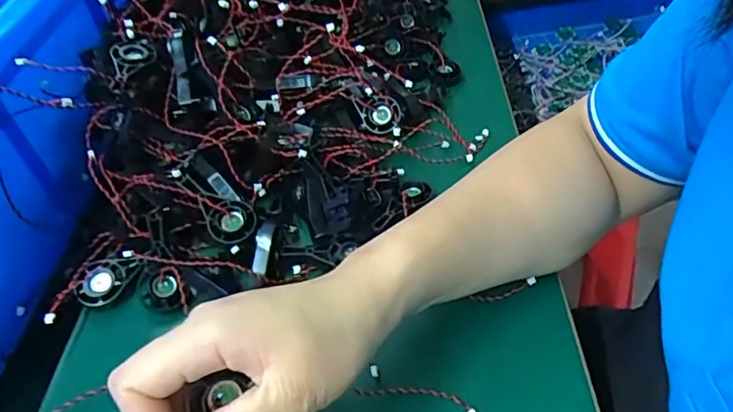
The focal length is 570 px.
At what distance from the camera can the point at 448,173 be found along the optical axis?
421mm

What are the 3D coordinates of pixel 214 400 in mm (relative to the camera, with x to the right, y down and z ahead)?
(-60, 78, 239)

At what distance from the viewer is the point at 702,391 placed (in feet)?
0.76

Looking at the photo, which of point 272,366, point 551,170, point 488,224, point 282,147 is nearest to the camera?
point 272,366

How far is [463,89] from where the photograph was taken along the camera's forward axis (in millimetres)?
504

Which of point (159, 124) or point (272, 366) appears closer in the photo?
point (272, 366)

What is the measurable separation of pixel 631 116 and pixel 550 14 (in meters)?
0.75

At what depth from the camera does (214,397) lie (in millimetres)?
239

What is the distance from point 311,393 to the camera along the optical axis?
0.757ft

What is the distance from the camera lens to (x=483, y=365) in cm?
32.2

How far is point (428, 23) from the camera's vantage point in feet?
1.81

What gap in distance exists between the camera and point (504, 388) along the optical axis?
31.5 centimetres

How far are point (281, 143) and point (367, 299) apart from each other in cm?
17.8

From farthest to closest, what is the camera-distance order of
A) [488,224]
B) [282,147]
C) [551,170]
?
[282,147], [551,170], [488,224]

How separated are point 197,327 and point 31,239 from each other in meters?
0.20

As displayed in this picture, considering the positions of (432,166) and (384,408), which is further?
(432,166)

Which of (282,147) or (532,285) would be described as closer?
(532,285)

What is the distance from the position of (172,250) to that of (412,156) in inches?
6.90

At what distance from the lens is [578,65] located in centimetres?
89.0

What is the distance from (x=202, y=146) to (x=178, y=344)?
192mm

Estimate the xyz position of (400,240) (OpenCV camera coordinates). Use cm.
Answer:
(1.7, 1.6, 27.5)

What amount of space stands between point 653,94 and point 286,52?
266 millimetres

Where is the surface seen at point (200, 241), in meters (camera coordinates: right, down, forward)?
(-0.110, 0.023, 0.388)
